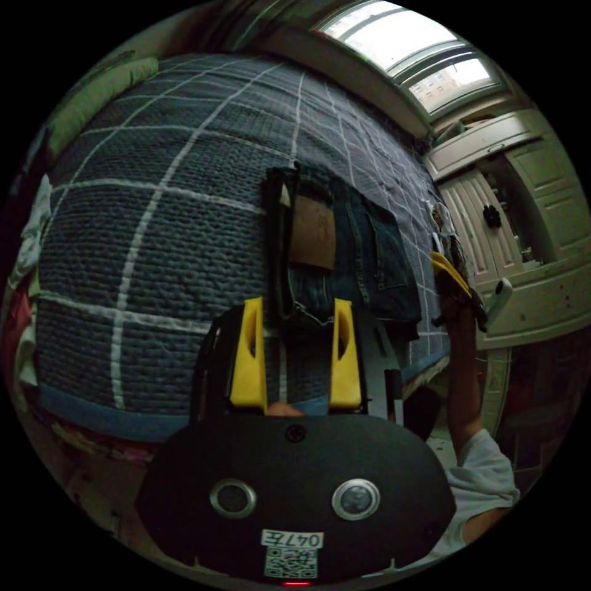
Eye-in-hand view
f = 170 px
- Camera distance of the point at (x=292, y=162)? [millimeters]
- Maybe 362 millimeters.
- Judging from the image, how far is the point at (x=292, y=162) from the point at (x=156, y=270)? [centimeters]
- Roughly 40.2 centimeters.
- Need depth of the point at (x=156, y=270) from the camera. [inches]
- Roughly 7.5 inches from the viewpoint.
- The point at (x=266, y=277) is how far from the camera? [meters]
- Maybe 0.277 meters.
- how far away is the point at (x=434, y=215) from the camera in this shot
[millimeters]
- About 1024 millimeters from the camera.
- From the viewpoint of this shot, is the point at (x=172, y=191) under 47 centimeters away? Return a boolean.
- true
